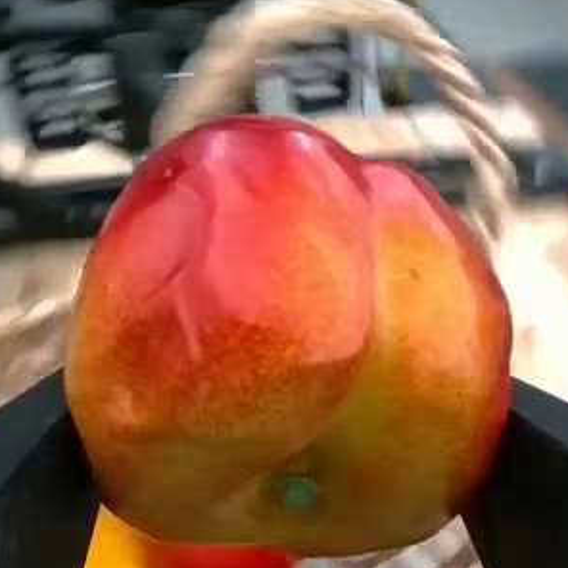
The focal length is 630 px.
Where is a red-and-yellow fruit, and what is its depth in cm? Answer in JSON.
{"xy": [292, 338], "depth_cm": 7.2}
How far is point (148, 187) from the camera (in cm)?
8.5
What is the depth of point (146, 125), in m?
0.323
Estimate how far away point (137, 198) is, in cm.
8.5
